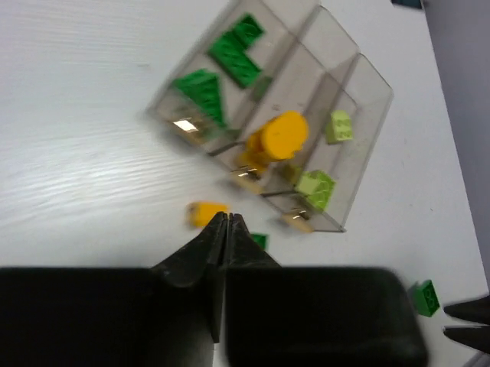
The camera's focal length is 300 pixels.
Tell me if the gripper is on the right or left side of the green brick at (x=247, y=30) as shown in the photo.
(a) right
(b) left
(b)
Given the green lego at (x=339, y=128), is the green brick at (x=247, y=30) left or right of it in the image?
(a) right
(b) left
(b)
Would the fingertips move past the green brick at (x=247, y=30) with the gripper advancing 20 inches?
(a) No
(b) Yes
(b)
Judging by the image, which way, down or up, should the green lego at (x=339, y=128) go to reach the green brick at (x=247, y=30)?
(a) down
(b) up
(b)
